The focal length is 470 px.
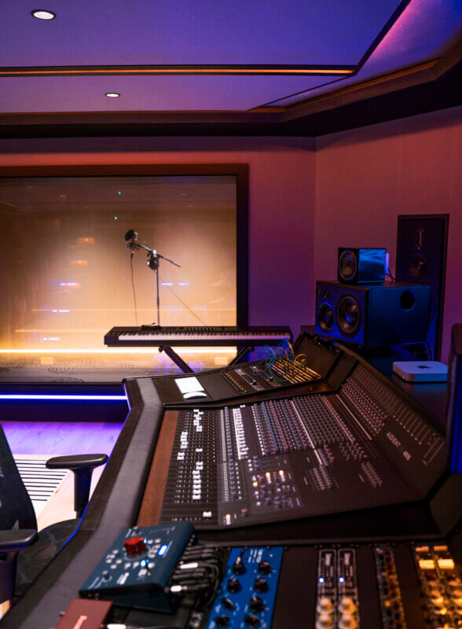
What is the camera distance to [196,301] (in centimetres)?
601

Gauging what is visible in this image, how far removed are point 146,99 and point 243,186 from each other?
1208 millimetres

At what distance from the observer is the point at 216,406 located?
1884mm

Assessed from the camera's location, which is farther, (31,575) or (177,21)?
(177,21)

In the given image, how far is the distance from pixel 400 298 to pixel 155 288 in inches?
176

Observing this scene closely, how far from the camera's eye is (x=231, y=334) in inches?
151

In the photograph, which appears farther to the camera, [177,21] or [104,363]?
[104,363]

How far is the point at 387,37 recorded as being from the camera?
8.07ft

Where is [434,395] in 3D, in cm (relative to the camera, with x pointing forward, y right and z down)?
(144, 63, 25)

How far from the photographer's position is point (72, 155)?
14.1ft

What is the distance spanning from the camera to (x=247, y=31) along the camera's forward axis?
7.50 feet

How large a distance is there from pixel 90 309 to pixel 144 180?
1.86m

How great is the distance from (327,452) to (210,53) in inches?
88.0

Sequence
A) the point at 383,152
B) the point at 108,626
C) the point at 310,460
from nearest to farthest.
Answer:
the point at 108,626, the point at 310,460, the point at 383,152

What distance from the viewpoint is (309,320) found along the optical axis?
4.50 m

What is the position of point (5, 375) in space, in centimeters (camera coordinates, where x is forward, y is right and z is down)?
(476, -231, 62)

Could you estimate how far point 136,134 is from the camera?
13.8ft

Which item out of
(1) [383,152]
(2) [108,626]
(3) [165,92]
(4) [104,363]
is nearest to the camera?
(2) [108,626]

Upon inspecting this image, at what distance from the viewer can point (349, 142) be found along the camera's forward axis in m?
4.01

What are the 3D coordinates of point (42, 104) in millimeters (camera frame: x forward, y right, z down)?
(3545, -1437, -1593)

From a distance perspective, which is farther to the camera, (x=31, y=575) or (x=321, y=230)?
(x=321, y=230)

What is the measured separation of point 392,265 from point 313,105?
1.40 meters

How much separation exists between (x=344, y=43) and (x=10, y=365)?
15.9ft
